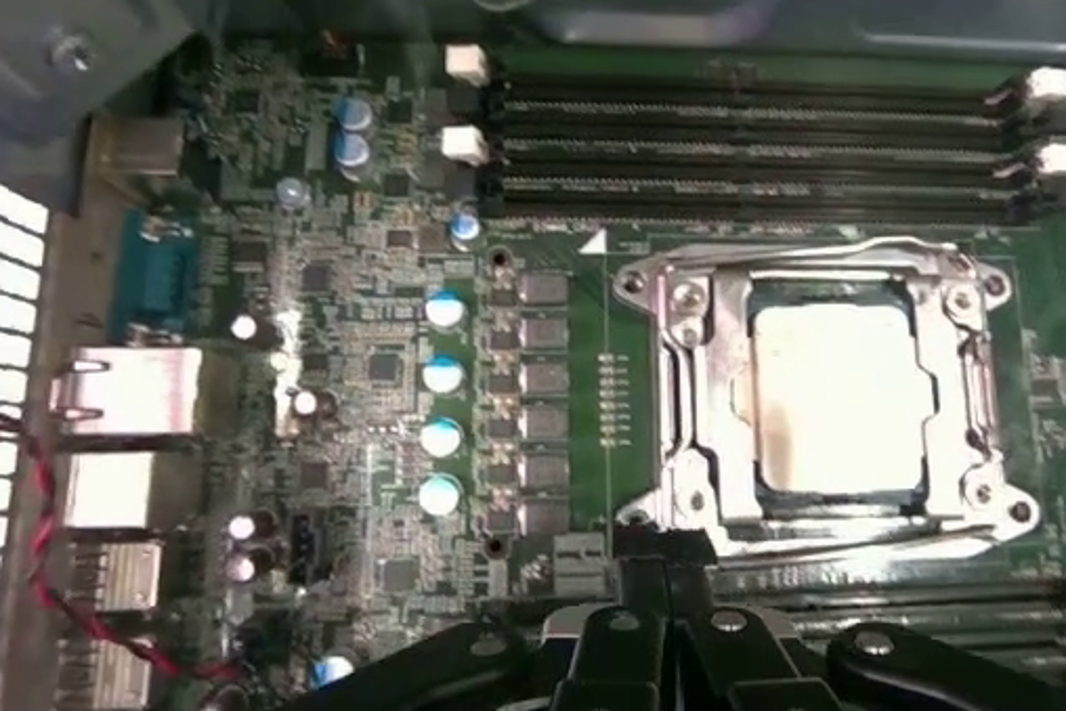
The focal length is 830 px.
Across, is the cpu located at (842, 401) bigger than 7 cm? No
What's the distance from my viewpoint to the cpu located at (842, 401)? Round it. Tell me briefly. 20 cm, roughly.
